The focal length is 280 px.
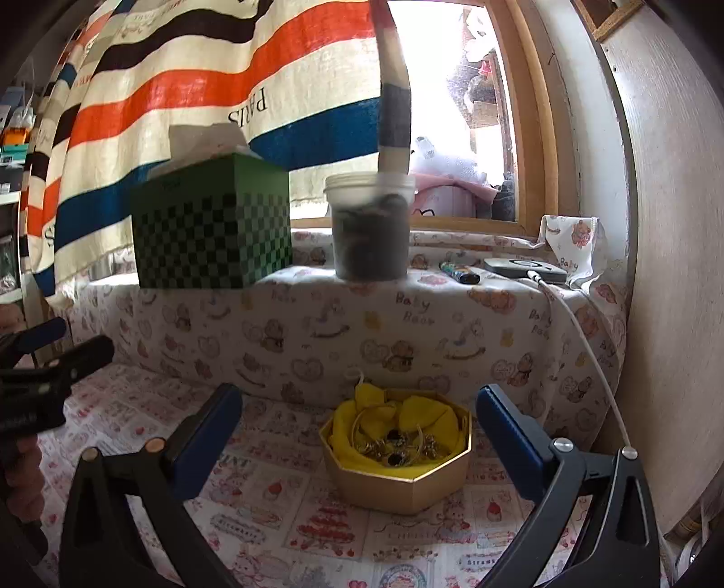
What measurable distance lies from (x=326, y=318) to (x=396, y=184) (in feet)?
0.470

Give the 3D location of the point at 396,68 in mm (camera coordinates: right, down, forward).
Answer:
(34, -222, 189)

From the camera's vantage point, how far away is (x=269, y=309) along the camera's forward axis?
0.271m

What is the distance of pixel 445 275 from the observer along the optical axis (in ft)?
0.942

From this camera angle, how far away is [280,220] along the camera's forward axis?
321 mm

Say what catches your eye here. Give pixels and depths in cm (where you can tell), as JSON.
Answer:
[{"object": "striped curtain", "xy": [181, 91]}, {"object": "green checkered tissue box", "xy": [213, 235], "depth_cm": 23.4}, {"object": "gold octagonal box", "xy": [398, 480], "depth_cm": 14.6}, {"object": "lighter", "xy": [457, 272], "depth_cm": 26.4}, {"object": "white cable", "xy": [569, 314]}]

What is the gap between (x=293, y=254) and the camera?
1.201ft

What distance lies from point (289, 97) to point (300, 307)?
0.812ft

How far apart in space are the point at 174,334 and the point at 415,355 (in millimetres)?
301

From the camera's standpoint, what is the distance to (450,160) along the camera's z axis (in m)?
0.386

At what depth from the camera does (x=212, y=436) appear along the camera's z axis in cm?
7.7

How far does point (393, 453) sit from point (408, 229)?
20.9 centimetres

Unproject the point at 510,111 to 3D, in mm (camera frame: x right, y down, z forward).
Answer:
(237, -307, 310)

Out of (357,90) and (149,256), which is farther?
(149,256)

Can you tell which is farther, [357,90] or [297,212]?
[297,212]

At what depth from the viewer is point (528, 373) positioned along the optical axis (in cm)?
24.6

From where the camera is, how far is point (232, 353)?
29.8 centimetres

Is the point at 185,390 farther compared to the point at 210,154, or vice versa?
the point at 185,390
